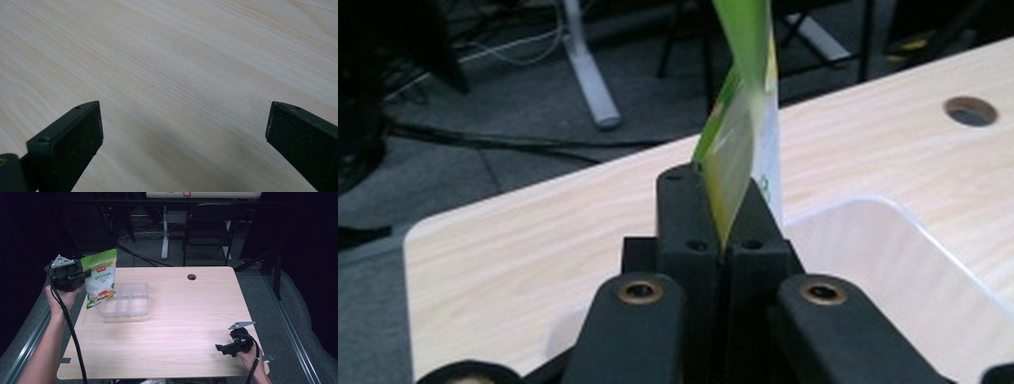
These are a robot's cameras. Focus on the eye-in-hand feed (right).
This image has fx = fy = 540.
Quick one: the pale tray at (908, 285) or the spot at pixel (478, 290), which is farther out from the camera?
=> the spot at pixel (478, 290)
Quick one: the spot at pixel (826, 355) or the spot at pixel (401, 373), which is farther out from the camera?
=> the spot at pixel (401, 373)
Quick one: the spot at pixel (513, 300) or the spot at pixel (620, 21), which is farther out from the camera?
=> the spot at pixel (620, 21)
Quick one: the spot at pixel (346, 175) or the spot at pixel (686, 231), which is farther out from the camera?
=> the spot at pixel (346, 175)
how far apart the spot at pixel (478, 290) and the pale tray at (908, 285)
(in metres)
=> 0.315m
